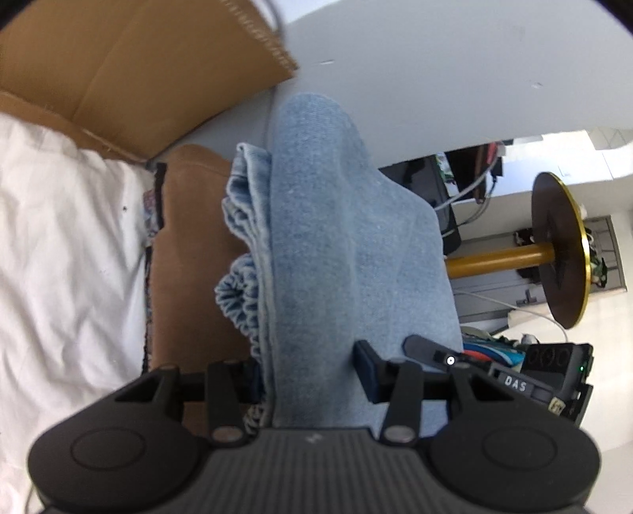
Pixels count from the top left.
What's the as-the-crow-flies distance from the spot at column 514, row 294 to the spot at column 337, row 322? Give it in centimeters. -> 265.6
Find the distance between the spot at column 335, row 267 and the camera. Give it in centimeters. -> 12.7
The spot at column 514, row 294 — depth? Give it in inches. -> 83.6
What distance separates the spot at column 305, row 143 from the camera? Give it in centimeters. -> 13.0
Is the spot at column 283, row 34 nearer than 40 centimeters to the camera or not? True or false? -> True.
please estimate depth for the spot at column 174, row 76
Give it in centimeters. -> 14.4
